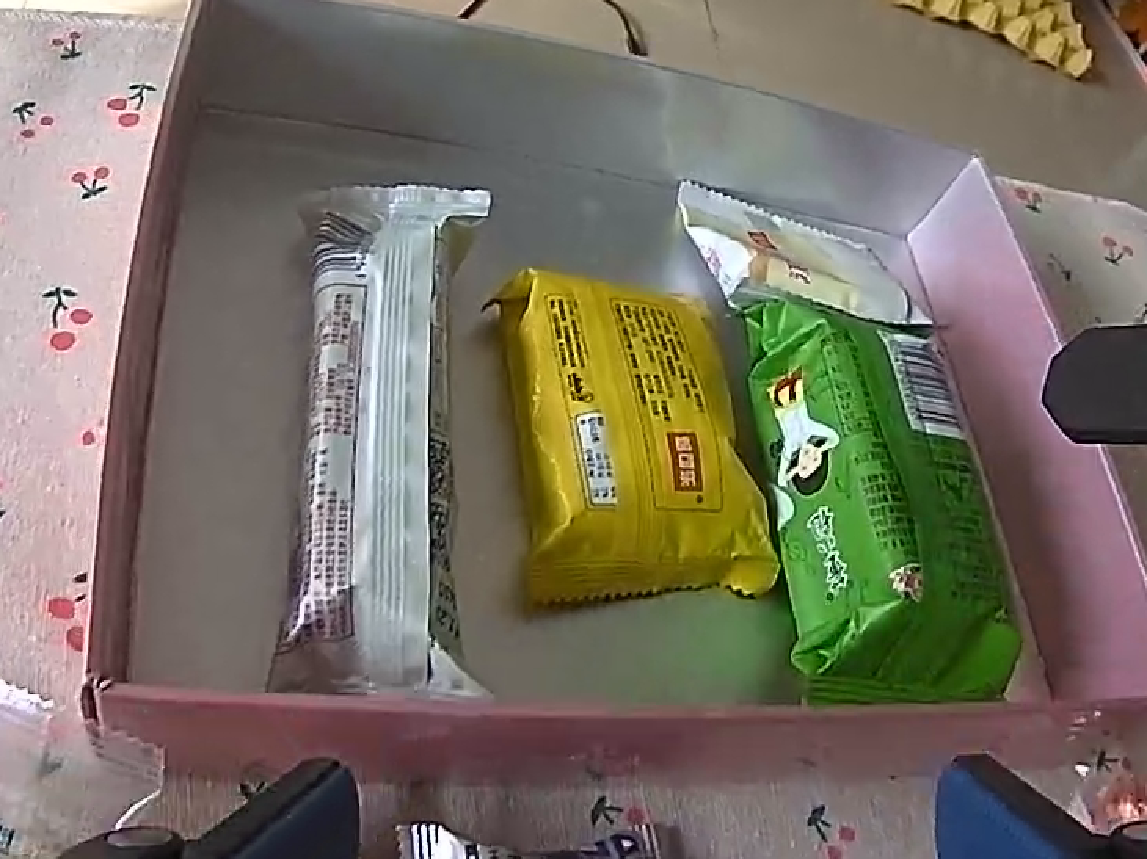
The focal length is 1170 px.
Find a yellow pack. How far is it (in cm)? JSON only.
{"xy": [634, 444], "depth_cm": 26.0}
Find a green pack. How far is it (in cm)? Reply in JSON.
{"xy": [877, 522], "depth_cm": 25.2}
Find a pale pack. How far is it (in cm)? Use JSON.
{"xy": [791, 256], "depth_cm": 31.2}
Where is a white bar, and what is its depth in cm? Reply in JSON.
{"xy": [383, 444], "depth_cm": 22.6}
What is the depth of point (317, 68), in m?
0.29
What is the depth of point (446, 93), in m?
0.30
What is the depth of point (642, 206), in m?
0.34
